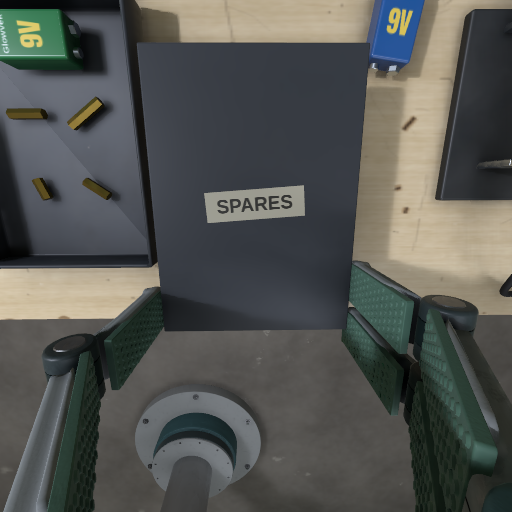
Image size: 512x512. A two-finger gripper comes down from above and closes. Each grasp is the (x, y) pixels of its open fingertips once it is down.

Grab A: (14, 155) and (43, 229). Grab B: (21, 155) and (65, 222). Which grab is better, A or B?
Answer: B

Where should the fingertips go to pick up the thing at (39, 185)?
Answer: [[29, 163], [60, 214]]

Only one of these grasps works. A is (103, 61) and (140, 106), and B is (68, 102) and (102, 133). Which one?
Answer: B

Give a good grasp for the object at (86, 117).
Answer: [[73, 95], [103, 133]]

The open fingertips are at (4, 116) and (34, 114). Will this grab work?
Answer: No

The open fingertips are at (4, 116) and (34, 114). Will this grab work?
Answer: No

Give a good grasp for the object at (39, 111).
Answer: [[25, 91], [34, 137]]

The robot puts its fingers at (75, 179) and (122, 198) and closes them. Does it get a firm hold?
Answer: Yes

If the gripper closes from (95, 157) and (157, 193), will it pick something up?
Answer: No

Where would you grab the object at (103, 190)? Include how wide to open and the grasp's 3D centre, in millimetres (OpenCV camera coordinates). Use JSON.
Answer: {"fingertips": [[91, 205], [108, 171]], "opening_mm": 29, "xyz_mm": [-116, -50, 196]}

